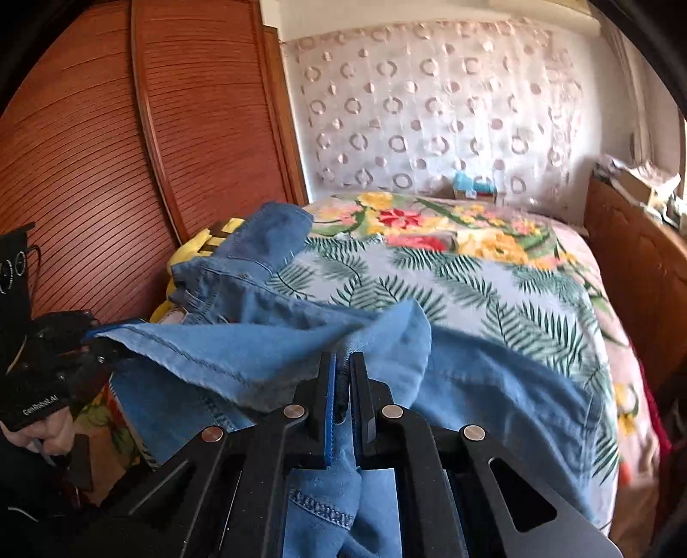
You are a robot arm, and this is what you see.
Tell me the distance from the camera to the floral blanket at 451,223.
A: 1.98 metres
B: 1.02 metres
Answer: B
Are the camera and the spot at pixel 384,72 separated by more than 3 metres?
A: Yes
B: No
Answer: B
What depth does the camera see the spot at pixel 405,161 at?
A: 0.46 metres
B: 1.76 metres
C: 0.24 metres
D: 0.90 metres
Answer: B
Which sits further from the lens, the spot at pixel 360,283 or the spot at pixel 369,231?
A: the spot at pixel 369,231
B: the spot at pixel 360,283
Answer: A
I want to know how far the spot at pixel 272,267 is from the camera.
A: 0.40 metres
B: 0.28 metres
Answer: A
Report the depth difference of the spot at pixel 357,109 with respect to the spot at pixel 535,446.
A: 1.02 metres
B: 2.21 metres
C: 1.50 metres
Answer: C
